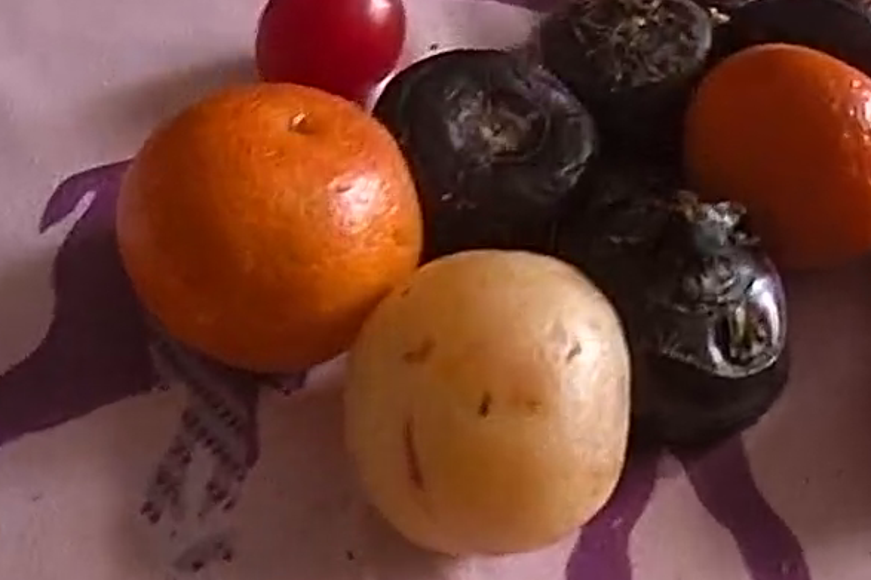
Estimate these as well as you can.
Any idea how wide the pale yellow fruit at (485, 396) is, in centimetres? Around 3.7cm.
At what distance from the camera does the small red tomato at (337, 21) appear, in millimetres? Around 167mm.
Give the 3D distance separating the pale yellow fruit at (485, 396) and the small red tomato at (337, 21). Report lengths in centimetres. Around 9.1cm.
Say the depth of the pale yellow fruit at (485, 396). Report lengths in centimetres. Around 11.1cm.
